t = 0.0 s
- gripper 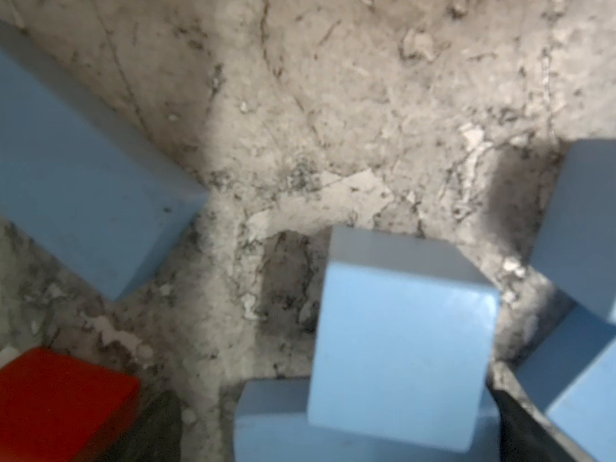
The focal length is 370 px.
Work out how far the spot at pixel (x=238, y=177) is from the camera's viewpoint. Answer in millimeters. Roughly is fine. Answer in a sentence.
The depth is 84 mm.
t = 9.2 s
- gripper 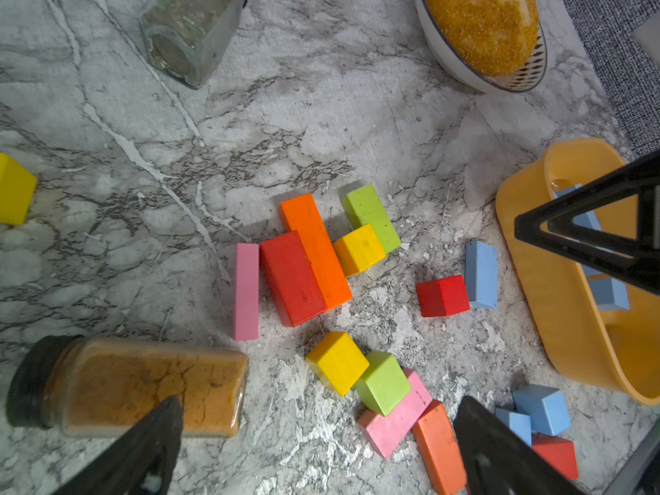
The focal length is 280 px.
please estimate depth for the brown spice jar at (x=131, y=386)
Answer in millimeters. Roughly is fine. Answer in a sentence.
Its depth is about 132 mm.
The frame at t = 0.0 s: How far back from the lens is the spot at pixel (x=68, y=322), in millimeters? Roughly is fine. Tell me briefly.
About 96 mm from the camera.
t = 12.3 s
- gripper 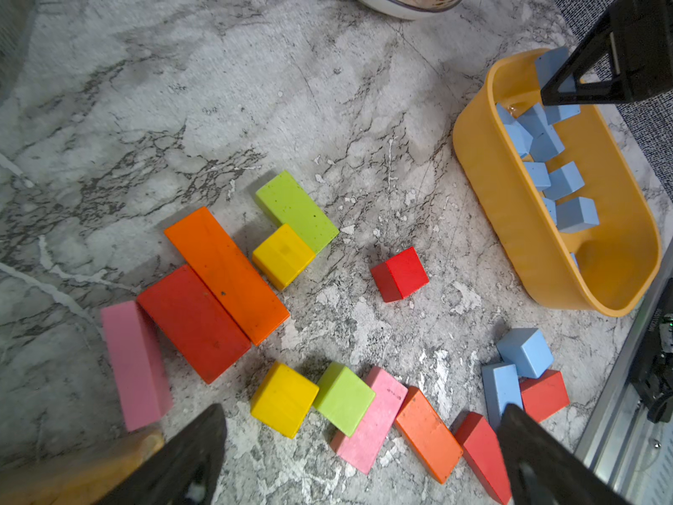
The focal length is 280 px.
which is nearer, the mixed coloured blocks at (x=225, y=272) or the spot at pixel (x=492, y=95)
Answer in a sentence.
It's the mixed coloured blocks at (x=225, y=272).
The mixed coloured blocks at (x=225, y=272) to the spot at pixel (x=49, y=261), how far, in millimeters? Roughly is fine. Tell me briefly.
92 mm or so.
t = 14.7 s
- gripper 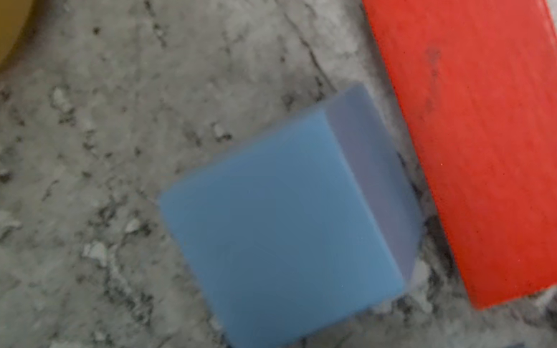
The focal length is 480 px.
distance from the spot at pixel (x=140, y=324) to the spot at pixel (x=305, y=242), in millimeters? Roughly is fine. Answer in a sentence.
I get 62 mm.
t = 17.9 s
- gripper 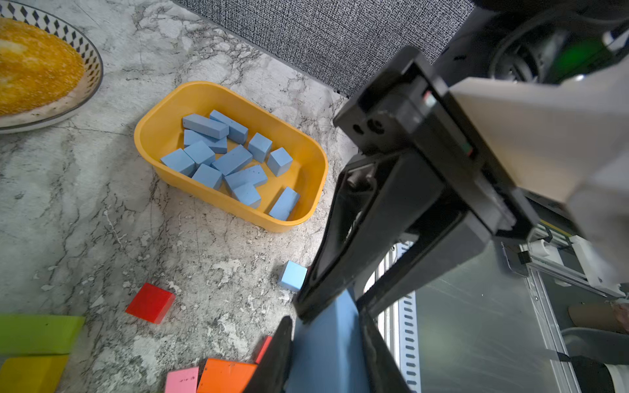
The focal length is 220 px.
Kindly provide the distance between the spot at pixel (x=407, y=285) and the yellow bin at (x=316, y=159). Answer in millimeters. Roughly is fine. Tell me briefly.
Just about 306 mm.
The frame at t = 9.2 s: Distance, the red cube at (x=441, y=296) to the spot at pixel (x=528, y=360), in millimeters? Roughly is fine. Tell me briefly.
Estimated: 149 mm.
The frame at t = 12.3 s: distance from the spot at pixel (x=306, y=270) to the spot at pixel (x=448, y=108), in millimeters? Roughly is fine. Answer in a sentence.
That's roughly 227 mm.
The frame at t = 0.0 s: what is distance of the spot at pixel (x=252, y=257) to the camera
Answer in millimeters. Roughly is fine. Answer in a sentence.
It's 88 mm away.
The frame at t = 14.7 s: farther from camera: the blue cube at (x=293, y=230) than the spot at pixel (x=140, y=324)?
No.
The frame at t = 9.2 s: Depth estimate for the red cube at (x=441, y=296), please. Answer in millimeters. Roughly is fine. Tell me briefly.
236 mm or so.
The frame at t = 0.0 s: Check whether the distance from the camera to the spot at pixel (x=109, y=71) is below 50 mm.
No.
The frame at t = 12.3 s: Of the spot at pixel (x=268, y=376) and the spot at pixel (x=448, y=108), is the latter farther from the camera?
Yes.
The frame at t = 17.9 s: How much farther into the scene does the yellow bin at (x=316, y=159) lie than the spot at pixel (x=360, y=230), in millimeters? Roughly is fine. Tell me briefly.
296 mm behind.
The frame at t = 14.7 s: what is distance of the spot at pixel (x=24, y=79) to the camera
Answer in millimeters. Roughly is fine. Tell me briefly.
Looks like 118 mm.
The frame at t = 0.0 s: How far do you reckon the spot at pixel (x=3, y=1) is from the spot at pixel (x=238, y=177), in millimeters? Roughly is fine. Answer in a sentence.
That's roughly 62 mm.
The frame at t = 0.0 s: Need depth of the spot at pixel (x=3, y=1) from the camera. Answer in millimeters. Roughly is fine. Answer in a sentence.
Its depth is about 80 mm.
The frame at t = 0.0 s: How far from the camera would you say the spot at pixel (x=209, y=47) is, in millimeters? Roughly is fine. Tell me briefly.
About 78 mm.
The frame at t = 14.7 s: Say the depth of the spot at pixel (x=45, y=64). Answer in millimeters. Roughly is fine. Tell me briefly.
About 115 mm.
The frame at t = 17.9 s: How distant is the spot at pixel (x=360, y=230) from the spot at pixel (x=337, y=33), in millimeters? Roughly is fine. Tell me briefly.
roughly 589 mm
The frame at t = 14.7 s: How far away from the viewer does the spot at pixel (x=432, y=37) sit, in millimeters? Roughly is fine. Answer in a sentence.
The spot at pixel (x=432, y=37) sits about 73 mm away.
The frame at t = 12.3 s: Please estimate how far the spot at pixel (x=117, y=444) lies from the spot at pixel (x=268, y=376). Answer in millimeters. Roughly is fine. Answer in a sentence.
It comes to 77 mm.
